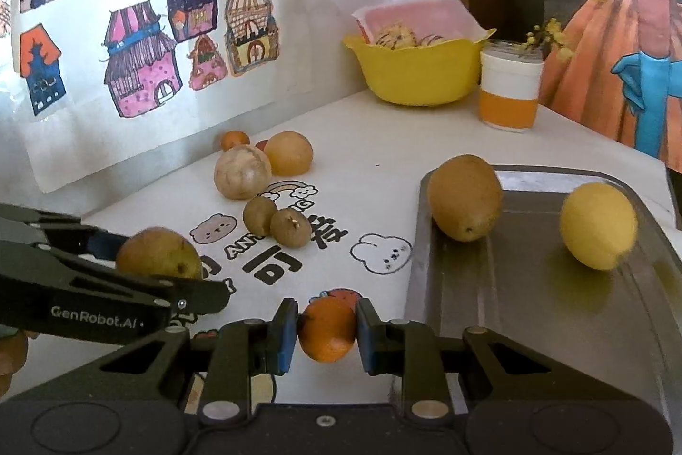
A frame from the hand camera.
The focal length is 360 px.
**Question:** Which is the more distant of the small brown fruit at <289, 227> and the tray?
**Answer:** The small brown fruit.

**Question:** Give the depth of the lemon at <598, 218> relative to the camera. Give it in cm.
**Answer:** 17.3 centimeters.

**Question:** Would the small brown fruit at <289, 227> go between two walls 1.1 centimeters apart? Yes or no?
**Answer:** No.

